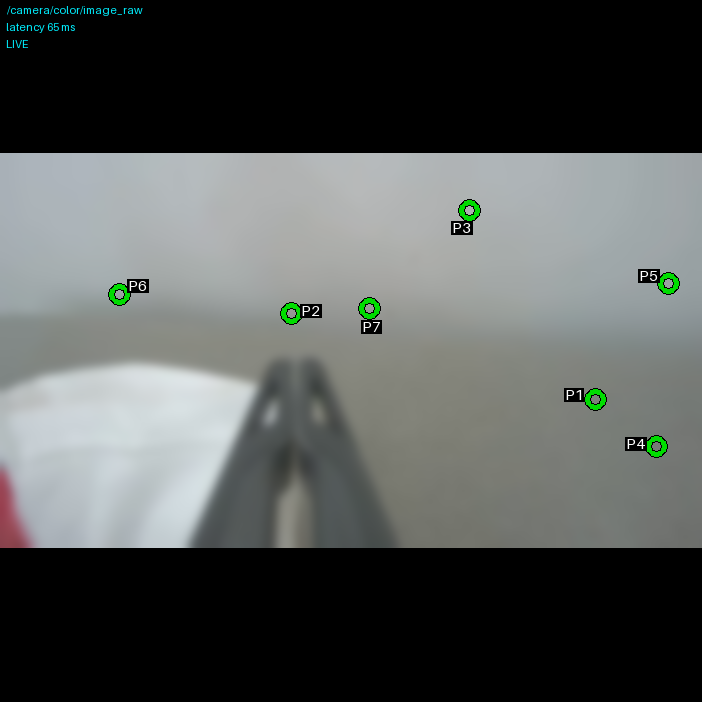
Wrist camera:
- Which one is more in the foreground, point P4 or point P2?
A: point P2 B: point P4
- B
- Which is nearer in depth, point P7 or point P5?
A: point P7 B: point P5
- B
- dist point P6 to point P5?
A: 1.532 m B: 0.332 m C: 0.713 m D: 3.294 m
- C
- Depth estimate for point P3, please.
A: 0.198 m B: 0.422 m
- B
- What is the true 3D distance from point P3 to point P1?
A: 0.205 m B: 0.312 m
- A
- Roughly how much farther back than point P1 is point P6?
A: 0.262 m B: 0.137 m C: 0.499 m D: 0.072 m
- A
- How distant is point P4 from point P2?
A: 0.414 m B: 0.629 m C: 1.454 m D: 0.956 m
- A
